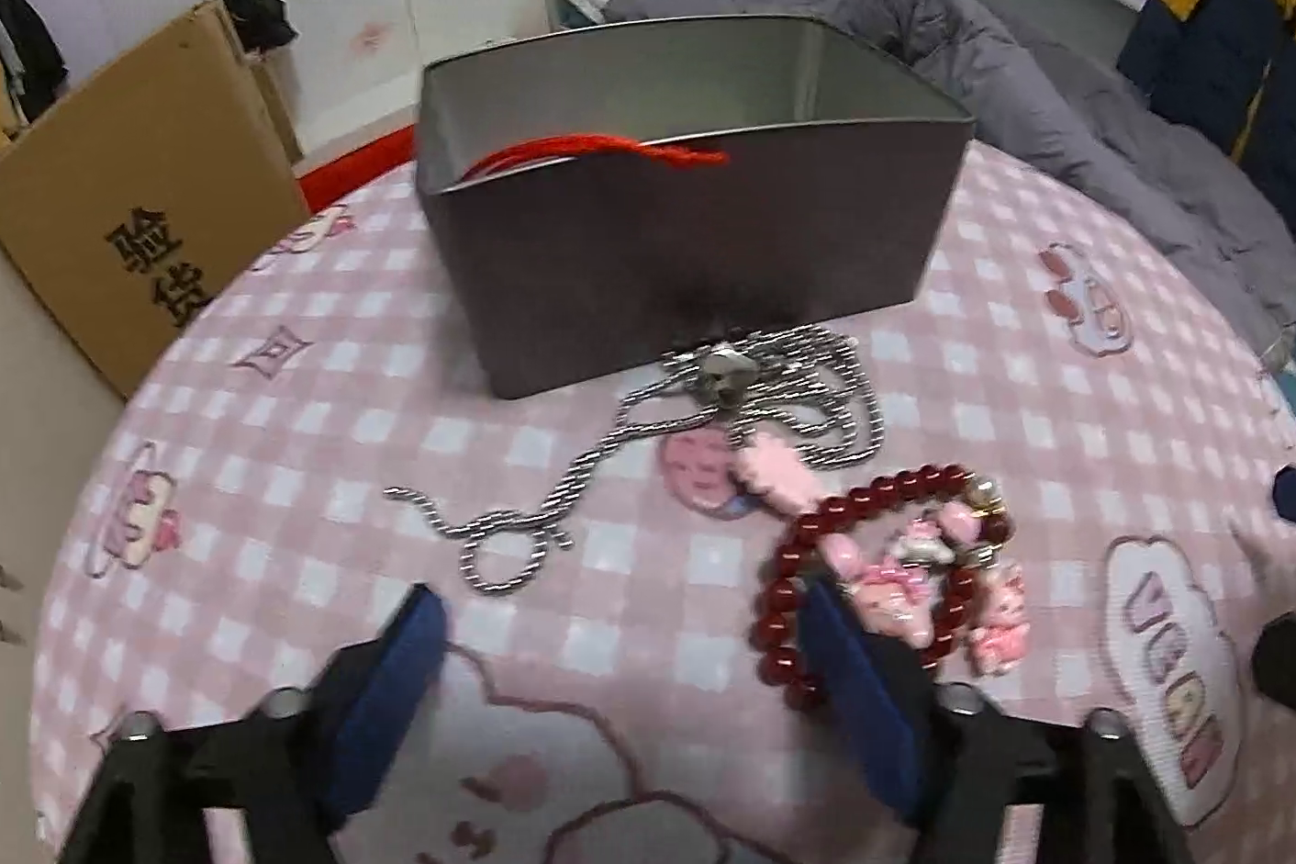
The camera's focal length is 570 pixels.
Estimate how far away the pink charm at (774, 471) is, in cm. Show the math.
True size ≈ 2.2 cm
Edges: (745, 446), (815, 506)
Size in pixels = √((815 - 745)² + (506 - 446)²) = 92 px
Depth = focal length · true size / size in pixels = 570 · 2.2 / 92 = 13.6 cm
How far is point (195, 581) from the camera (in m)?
0.128
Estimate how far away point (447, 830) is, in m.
0.095
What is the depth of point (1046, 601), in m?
0.110
